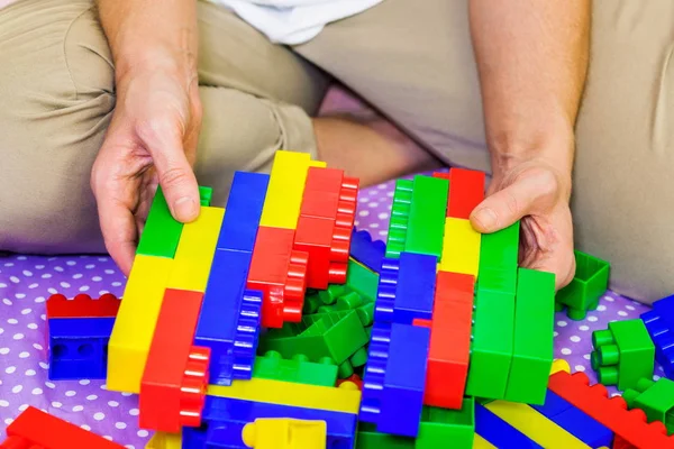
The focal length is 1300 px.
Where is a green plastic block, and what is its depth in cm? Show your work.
Pixel: (533, 337)
Opposite edges: (527, 403), (537, 272)
Apparent span = √((537 − 527)² + (403 − 272)²) = 131 px
Physical span ≈ 9.0 cm
Depth = focal length × physical span ÷ apparent span = 1300 × 9.0 ÷ 131 = 89.3 cm
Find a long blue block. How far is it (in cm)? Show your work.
Pixel: (246, 412)
Opposite edges: (183, 428), (356, 421)
Apparent span = √((356 − 183)² + (428 − 421)²) = 173 px
Physical span ≈ 11.6 cm
Depth = focal length × physical span ÷ apparent span = 1300 × 11.6 ÷ 173 = 87.2 cm
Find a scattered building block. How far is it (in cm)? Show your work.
Pixel: (584, 286)
Opposite edges: (568, 317), (599, 258)
Apparent span = √((599 − 568)² + (317 − 258)²) = 67 px
Physical span ≈ 5.5 cm
Depth = focal length × physical span ÷ apparent span = 1300 × 5.5 ÷ 67 = 106.7 cm
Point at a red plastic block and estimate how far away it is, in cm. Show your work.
Pixel: (174, 367)
Opposite edges: (167, 431), (183, 291)
Apparent span = √((183 − 167)² + (431 − 291)²) = 141 px
Physical span ≈ 9.4 cm
Depth = focal length × physical span ÷ apparent span = 1300 × 9.4 ÷ 141 = 86.7 cm
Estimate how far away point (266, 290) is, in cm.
92.3
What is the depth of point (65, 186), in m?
1.11
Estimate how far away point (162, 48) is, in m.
1.08
